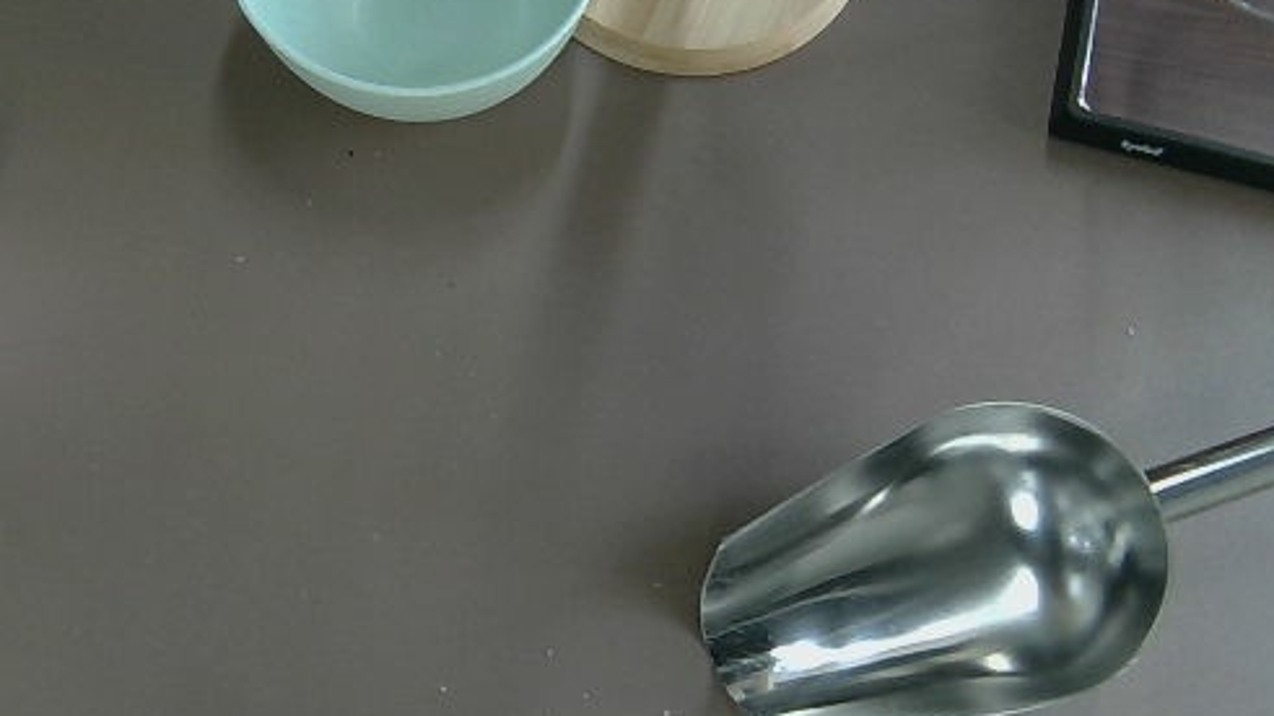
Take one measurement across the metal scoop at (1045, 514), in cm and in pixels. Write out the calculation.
Physical size ≈ 9.3 cm
Edges: (1029, 404), (1073, 692)
Size in the image = √((1073 - 1029)² + (692 - 404)²) = 291 px
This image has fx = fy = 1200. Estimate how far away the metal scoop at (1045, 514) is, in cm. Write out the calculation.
Distance = focal length × physical size / size in the image = 1200 × 9.3 / 291 = 38.4 cm
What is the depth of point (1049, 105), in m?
0.477
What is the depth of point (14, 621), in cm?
40.4
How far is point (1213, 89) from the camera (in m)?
0.477
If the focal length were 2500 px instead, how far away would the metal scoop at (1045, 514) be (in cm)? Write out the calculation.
Distance = focal length × physical size / size in the image = 2500 × 9.3 / 291 = 79.9 cm
